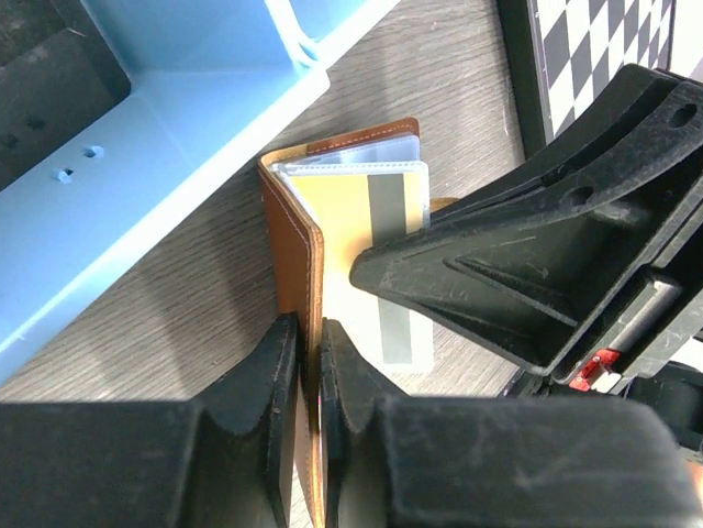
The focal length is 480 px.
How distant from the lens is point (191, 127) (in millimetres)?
85

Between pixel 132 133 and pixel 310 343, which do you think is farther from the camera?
pixel 310 343

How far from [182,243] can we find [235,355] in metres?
0.054

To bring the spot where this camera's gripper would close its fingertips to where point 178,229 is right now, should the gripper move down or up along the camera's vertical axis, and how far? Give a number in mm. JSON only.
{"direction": "up", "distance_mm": 30}

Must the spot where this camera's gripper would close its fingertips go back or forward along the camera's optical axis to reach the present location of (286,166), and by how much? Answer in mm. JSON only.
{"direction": "forward", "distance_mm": 22}

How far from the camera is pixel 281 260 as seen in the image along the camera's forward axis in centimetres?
16.9

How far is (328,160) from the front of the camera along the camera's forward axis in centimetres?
17.8

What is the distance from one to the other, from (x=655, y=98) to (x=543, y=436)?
0.157 m

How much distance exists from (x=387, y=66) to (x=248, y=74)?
0.141m

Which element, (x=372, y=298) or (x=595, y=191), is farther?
(x=372, y=298)

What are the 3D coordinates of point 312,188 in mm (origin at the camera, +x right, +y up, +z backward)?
(-14, 26, -165)

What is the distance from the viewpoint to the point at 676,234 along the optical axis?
14.5cm

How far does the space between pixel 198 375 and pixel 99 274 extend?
12.2 centimetres

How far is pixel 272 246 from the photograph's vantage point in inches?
7.12

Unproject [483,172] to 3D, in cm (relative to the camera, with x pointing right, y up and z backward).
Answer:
(8.5, 6.0, -31.6)

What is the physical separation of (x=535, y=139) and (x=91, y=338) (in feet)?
1.001

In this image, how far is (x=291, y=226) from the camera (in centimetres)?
14.2

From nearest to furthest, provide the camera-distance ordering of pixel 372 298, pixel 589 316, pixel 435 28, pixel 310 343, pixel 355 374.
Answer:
1. pixel 355 374
2. pixel 310 343
3. pixel 589 316
4. pixel 372 298
5. pixel 435 28

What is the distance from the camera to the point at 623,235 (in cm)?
15.5

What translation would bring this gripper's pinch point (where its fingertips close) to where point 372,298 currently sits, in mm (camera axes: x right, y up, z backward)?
(23, 5, -33)

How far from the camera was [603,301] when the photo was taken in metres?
0.156

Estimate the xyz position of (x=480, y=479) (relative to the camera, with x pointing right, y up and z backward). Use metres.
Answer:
(0.008, -0.014, -0.031)

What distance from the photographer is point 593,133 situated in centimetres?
16.2

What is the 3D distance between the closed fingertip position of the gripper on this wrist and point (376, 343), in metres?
0.048

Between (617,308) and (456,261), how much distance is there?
52mm

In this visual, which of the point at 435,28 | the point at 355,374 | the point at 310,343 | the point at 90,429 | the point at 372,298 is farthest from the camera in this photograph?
the point at 435,28
